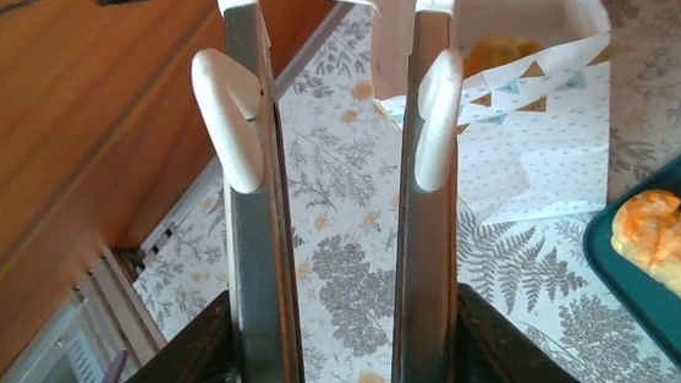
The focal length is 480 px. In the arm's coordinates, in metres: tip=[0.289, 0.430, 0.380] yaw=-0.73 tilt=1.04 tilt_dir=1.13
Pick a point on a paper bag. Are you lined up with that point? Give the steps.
Paper bag: at (530, 138)
Going straight down, the gripper lands at: (345, 308)
Offset right in the image ≈ 0.036 m
Offset up in the image ≈ 0.128 m
Image right, in the arm's axes = (cos(yaw), sin(yaw)) = (cos(-0.73), sin(-0.73)) = (0.745, -0.667)
Image up, in the arm's axes = (-sin(yaw), cos(yaw)) = (0.667, 0.745)
Move = offset right × image right + offset up × image up = 0.036 × (0.745, -0.667) + 0.128 × (0.667, 0.745) = (0.112, 0.071) m
Target = tip + move = (0.289, 0.430) + (0.112, 0.071) = (0.401, 0.501) m
Length of the move = √(0.112² + 0.071²) = 0.133 m
Lined up (within 0.02 m)? 0.133 ≥ 0.02, so no
